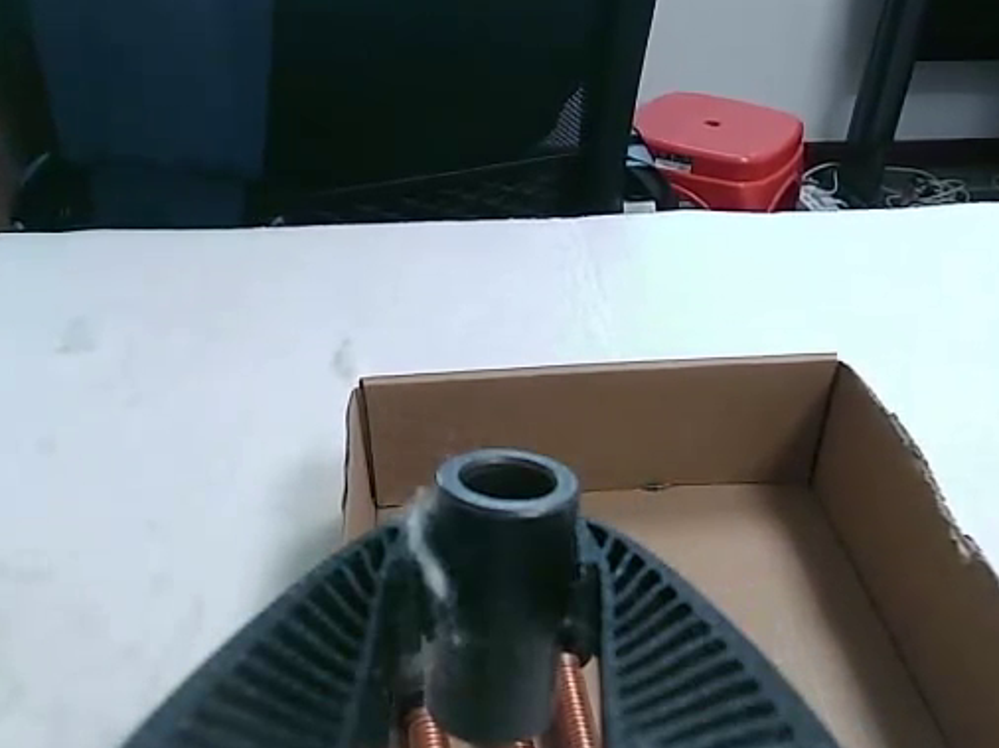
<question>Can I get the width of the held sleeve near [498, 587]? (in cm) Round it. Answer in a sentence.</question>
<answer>The held sleeve near [498, 587] is approximately 2 centimeters in width.</answer>
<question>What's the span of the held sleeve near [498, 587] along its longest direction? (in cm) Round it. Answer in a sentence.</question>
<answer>The estimated length of the held sleeve near [498, 587] is 4 centimeters.</answer>
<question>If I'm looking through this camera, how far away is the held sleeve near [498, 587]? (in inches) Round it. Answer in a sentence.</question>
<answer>The held sleeve near [498, 587] is at a depth of 5 inches.</answer>
